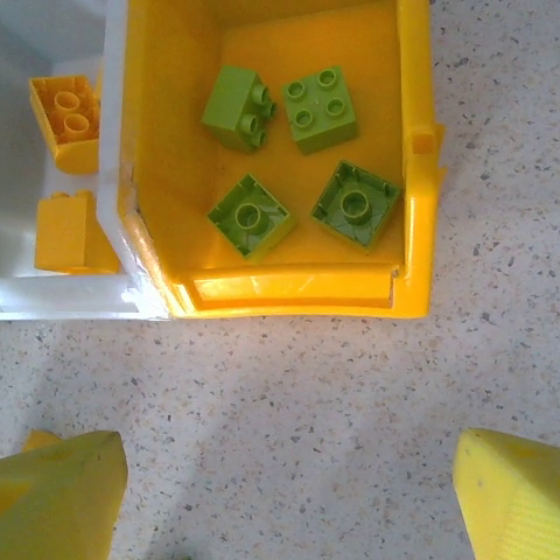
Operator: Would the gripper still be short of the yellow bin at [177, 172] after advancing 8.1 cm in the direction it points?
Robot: Yes
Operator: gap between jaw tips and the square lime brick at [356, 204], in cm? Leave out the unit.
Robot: 15.3
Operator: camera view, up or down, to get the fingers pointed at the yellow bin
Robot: up
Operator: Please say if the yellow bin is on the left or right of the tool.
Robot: left
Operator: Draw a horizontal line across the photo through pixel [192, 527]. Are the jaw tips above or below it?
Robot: Above
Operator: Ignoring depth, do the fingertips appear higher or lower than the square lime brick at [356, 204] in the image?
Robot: Lower
